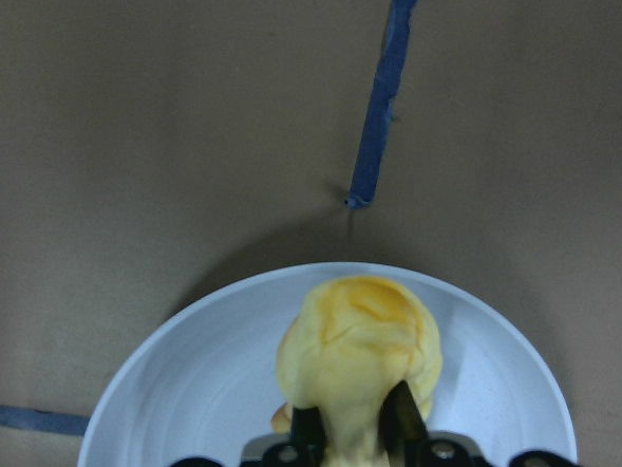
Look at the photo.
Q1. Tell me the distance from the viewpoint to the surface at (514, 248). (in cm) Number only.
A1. 20.5

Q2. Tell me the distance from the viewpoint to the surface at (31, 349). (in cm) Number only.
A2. 20.5

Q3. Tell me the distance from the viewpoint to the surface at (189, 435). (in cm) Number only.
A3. 20.9

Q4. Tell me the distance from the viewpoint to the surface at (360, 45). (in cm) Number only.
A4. 18.6

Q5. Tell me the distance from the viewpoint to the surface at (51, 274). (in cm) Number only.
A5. 19.9

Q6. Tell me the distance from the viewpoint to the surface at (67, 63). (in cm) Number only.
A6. 18.3

